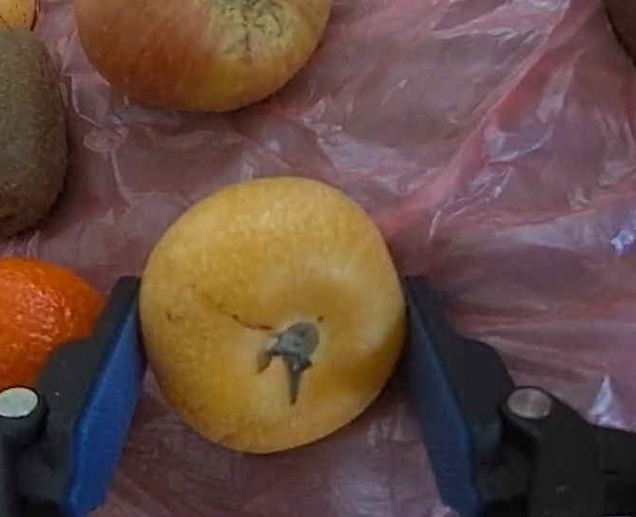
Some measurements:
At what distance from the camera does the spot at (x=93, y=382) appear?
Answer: Its depth is about 3.4 in.
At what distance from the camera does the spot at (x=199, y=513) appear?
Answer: Its depth is about 4.4 in.
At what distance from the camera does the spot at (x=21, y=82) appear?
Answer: Its depth is about 5.8 in.
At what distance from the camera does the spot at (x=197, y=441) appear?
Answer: Its depth is about 4.7 in.
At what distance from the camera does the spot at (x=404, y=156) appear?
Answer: Its depth is about 5.2 in.
